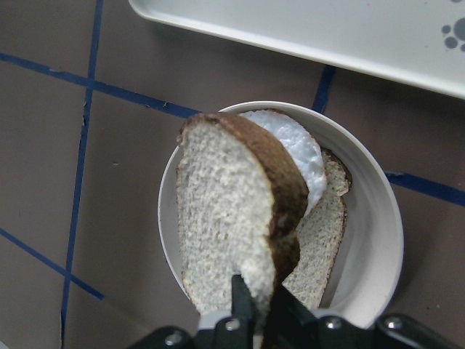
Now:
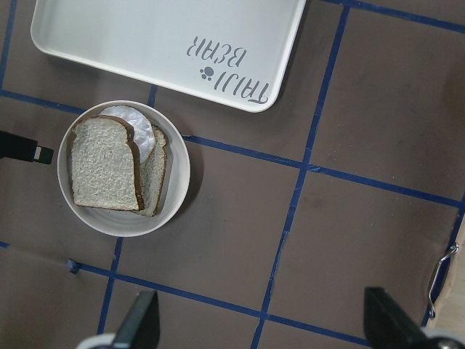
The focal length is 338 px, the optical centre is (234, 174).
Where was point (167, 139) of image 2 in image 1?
[351, 179]
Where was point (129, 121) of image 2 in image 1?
[280, 143]
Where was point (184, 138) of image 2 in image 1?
[390, 179]
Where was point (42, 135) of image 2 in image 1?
[143, 151]
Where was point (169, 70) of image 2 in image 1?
[367, 32]
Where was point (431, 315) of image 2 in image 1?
out of view
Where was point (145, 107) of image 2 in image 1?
[310, 115]
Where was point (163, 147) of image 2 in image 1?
[343, 197]
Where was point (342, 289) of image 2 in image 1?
out of view
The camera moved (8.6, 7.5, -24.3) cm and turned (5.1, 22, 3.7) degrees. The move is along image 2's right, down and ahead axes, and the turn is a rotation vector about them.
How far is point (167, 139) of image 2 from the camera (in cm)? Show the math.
Same point in image 1: (351, 179)
Lens distortion: small
Corrected for the turn = (351, 179) rotated by (-5.1, -22, -3.7) degrees = (218, 205)
Parallax in y = 205 - 139 = 66 px
Pixels from centre = 205 - 174 = 31 px
Depth = (focal length * move down - pixels from centre * move ahead) / parallax = (338 * 7.5 - 31 * (-24.3)) / 66 = (2535 - (-753.3)) / 66 = 3288.3 / 66 = 49.8 cm
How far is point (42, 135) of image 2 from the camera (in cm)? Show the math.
Same point in image 1: (143, 151)
Lens distortion: small
Corrected for the turn = (143, 151) rotated by (-5.1, -22, -3.7) degrees = (-22, 192)
Parallax in x = -22 - 42 = -64 px
Pixels from centre = -22 - 234 = -256 px
Depth = (focal length * move right - pixels from centre * move ahead) / parallax = (338 * 8.6 - (-256) * (-24.3)) / (-64) = (2906.8 - 6220.8) / (-64) = -3314 / (-64) = 51.8 cm
